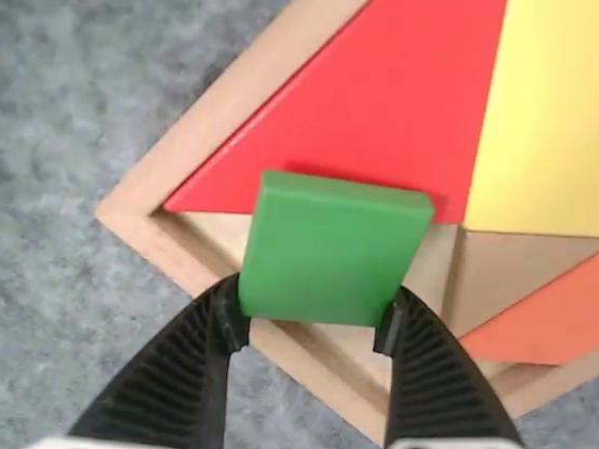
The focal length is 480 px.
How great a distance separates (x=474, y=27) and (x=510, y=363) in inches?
3.93

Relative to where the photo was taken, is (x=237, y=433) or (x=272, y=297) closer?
(x=272, y=297)

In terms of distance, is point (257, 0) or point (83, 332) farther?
point (83, 332)

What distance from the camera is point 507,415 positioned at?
0.278 ft

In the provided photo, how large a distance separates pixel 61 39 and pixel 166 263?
0.06 metres

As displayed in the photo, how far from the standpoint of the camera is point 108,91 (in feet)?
0.37

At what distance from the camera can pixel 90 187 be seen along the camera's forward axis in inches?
4.86

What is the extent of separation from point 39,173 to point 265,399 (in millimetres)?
93

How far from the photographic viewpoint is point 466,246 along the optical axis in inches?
4.83

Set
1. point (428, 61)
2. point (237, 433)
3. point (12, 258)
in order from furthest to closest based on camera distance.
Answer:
1. point (237, 433)
2. point (12, 258)
3. point (428, 61)

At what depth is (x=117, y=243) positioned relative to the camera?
0.13 metres

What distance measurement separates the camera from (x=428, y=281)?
13.5cm

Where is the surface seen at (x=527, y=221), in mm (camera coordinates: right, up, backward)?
(56, 1, -118)

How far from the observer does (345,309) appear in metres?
0.12

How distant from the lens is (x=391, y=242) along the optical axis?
0.11m

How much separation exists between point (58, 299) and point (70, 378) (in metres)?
0.03

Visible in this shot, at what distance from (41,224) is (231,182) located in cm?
5.3

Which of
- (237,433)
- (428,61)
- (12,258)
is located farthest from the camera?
(237,433)

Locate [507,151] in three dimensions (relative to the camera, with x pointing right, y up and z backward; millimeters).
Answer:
(48, 17, -111)

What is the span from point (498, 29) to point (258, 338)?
9.7 cm

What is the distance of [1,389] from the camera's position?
0.16 m

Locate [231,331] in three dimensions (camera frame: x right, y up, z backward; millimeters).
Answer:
(-15, -24, -111)
